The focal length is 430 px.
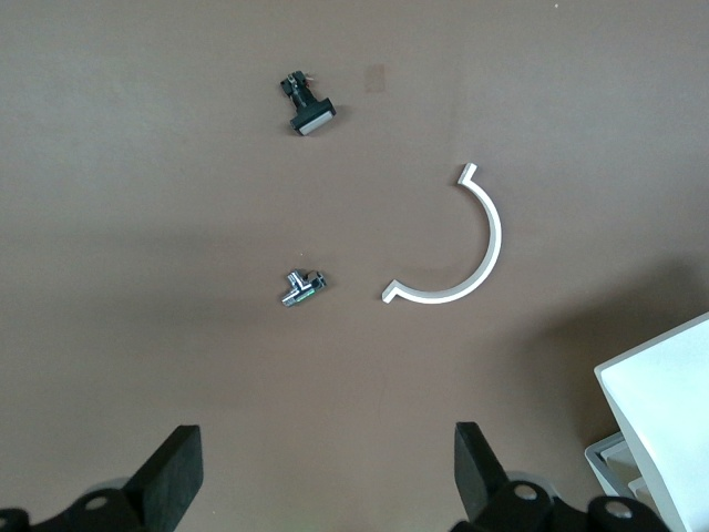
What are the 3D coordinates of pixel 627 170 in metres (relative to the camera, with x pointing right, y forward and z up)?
(0.325, 0.513, 0.121)

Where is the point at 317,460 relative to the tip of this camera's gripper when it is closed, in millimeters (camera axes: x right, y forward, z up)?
(-47, 439, -205)

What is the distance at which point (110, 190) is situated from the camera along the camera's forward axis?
20.41 inches

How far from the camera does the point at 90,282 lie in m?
0.545

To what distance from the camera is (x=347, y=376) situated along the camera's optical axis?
575 millimetres

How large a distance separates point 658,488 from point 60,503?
2.501 ft

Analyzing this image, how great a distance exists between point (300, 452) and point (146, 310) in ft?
0.934

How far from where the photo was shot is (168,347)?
565 mm

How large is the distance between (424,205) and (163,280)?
34.2 centimetres

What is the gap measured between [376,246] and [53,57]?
428 millimetres

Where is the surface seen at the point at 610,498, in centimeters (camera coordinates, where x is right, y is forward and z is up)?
(5.9, 9.9, -5.3)

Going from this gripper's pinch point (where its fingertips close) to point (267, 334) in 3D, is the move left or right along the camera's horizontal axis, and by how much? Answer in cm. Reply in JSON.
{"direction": "left", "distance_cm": 10.8}

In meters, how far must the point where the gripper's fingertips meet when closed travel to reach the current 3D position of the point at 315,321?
0.396

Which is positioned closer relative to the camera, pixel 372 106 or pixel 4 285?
pixel 372 106

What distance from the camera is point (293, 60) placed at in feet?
1.591

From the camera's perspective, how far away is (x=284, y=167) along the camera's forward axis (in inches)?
20.19

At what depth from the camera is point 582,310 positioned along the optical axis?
1.818ft

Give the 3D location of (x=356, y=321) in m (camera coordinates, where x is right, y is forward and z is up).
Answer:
(-0.002, 0.557, -0.066)

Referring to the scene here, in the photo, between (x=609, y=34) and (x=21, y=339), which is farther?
(x=21, y=339)

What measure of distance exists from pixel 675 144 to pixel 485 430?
0.431m

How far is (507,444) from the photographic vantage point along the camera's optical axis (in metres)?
0.599

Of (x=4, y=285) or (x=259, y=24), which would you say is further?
(x=4, y=285)

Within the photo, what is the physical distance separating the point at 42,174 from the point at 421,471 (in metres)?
0.627

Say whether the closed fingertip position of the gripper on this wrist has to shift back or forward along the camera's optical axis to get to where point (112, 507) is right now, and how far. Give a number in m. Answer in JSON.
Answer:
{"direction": "back", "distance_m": 0.063}

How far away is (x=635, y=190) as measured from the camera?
518 mm
